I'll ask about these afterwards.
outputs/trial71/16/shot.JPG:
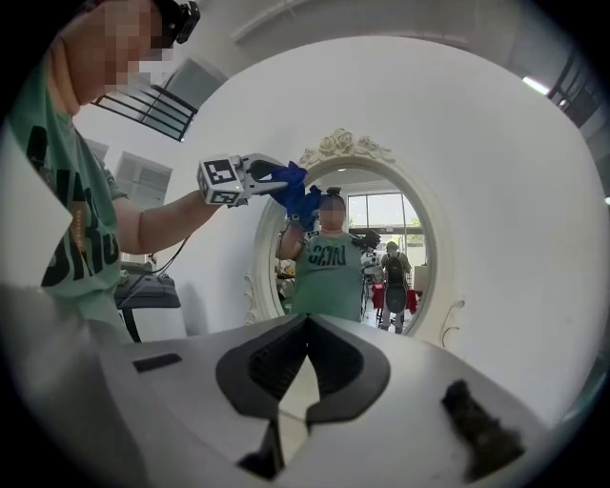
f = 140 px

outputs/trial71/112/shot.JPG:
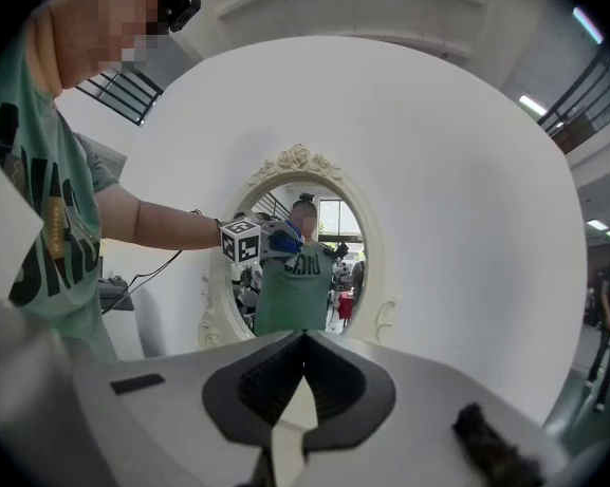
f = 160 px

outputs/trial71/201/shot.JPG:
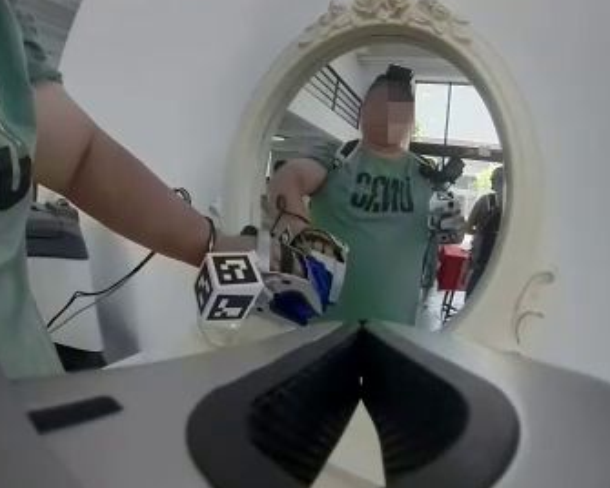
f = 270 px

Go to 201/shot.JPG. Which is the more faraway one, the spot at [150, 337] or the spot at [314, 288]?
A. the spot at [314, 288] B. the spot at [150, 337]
B
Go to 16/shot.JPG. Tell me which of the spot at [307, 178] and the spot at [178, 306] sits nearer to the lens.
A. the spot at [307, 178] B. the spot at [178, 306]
A
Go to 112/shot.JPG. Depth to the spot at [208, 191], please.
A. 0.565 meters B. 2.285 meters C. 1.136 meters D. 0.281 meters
A
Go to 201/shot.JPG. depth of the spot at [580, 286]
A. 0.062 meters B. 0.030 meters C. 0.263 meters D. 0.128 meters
C
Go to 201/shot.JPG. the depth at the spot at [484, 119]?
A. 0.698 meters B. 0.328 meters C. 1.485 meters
B
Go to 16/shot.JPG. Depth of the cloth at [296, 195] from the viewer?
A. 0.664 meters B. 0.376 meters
B
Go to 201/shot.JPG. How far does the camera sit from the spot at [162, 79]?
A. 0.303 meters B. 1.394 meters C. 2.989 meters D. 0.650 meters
D
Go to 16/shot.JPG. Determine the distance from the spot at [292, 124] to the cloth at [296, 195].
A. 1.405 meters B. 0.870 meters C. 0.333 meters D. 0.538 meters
C
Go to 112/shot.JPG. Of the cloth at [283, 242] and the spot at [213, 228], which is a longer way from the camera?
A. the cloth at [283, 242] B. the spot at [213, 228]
A
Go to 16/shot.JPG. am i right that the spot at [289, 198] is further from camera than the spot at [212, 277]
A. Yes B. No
B
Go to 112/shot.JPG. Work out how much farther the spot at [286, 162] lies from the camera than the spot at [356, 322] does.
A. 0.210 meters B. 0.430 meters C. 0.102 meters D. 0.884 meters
C
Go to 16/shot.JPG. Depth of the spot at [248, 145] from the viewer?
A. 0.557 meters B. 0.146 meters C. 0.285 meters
A
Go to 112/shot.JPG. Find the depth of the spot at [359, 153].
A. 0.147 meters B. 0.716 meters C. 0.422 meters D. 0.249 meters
C
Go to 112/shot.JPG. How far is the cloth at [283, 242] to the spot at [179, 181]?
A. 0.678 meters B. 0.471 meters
A
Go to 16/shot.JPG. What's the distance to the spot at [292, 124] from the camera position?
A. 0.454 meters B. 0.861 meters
A
